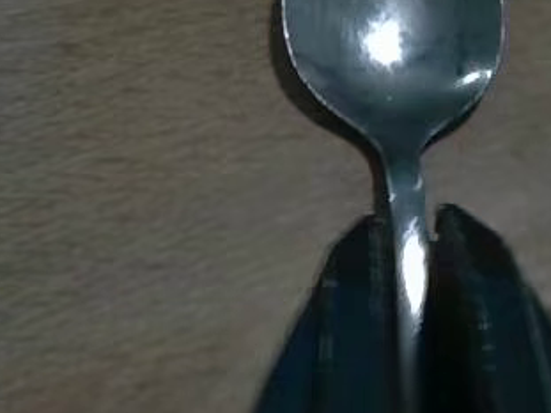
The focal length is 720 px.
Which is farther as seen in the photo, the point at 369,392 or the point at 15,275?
the point at 15,275

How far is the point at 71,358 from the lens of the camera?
101 millimetres

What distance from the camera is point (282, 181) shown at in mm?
116

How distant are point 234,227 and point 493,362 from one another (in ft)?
0.163

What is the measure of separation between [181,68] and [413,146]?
1.64 inches

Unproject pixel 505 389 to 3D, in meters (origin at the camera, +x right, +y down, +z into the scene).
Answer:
(0.022, 0.017, 0.070)

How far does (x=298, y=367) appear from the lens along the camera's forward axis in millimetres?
78

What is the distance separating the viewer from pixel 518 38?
0.424 ft

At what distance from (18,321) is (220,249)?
28 mm

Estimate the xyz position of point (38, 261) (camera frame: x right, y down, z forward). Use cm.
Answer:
(-3.2, 0.7, 10.5)

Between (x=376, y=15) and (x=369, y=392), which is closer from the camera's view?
(x=369, y=392)

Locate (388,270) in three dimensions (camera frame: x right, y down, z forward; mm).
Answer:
(15, 8, 93)

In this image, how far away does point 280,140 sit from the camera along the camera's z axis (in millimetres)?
119

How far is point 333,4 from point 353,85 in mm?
15

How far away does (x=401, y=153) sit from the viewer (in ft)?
0.345

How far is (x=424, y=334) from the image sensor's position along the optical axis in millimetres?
91

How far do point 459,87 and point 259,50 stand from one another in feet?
0.119

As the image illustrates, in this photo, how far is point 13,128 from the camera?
0.371ft

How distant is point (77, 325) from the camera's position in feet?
0.336

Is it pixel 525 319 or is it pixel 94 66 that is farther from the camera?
pixel 94 66
